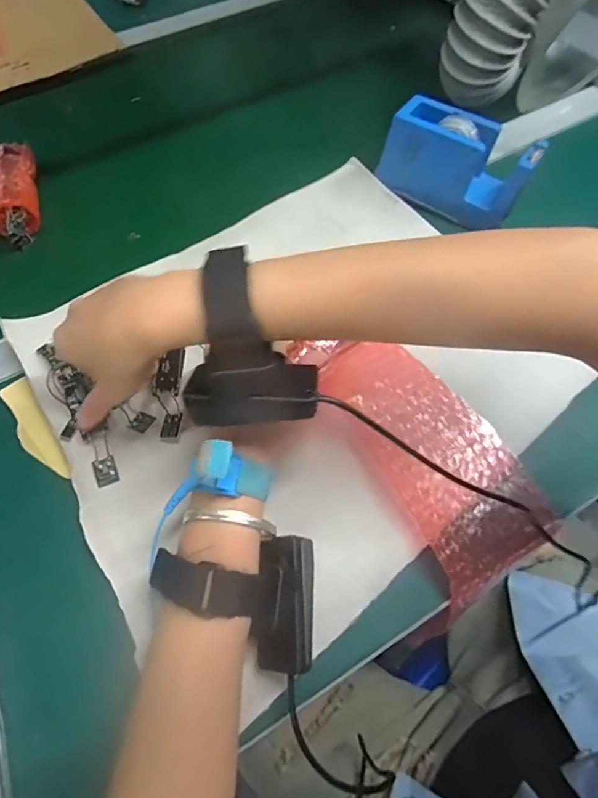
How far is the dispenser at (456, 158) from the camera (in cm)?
45.6
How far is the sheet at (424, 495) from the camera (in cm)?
34.0
